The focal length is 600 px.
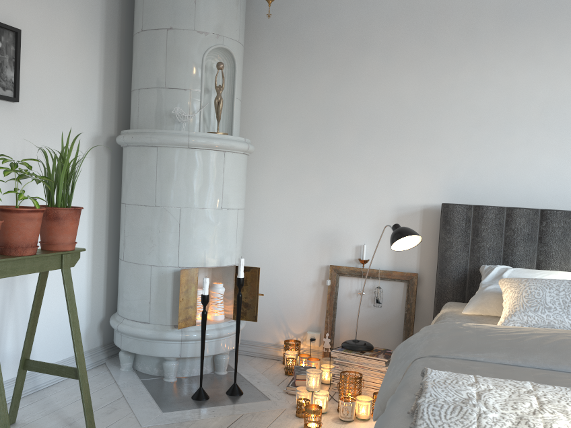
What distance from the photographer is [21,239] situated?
7.20 ft

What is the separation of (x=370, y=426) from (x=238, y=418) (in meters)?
0.62

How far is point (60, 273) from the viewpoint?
3.16m

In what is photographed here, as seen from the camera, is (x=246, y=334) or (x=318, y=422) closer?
(x=318, y=422)

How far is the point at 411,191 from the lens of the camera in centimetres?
347

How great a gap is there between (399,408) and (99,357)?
240cm

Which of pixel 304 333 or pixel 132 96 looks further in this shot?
pixel 304 333

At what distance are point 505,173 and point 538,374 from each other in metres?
1.70

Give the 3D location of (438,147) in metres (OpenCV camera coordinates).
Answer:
(0.88, -0.38, 3.42)

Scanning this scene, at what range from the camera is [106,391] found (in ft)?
9.90

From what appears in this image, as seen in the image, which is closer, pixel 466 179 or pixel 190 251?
pixel 190 251

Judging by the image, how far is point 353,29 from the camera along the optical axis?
357cm

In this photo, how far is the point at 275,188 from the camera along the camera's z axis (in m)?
3.75

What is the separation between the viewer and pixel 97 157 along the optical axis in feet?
11.2

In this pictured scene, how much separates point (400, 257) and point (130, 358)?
1.65 m

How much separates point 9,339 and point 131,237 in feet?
2.56

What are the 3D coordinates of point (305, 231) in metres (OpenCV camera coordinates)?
(0.12, 0.11, 3.69)

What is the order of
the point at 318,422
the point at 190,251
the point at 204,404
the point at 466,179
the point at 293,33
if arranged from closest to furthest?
the point at 318,422 → the point at 204,404 → the point at 190,251 → the point at 466,179 → the point at 293,33

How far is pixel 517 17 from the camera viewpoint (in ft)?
10.7

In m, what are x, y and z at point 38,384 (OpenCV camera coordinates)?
(-1.24, 0.86, 2.99)

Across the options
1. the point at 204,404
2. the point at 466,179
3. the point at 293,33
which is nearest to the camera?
the point at 204,404

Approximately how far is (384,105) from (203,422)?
2.03 meters

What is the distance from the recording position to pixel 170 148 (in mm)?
3130
